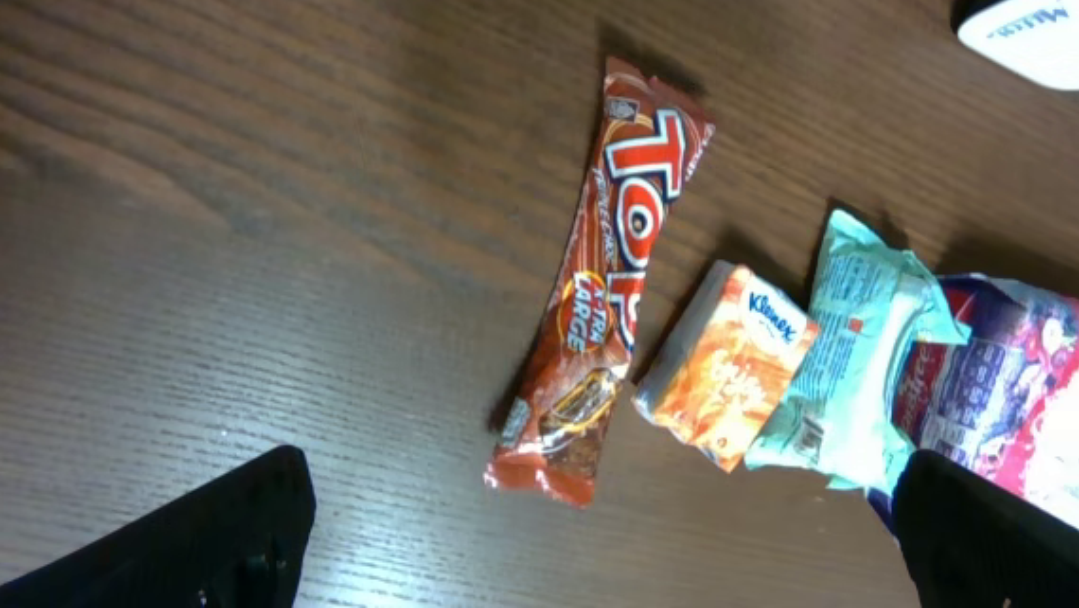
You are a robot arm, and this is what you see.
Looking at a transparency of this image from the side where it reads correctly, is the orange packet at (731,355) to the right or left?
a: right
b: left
a
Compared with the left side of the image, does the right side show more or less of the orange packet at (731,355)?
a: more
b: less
a
